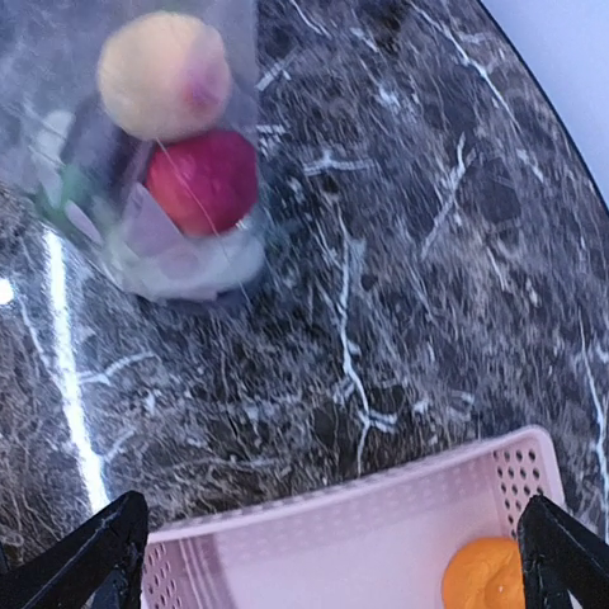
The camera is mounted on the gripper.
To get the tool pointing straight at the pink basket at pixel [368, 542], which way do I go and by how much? 2.7 cm to the right and 21.3 cm down
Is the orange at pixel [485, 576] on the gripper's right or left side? right
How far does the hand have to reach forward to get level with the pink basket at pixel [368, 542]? 13.5 cm
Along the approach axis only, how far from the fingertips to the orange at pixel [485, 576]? 9.1 cm
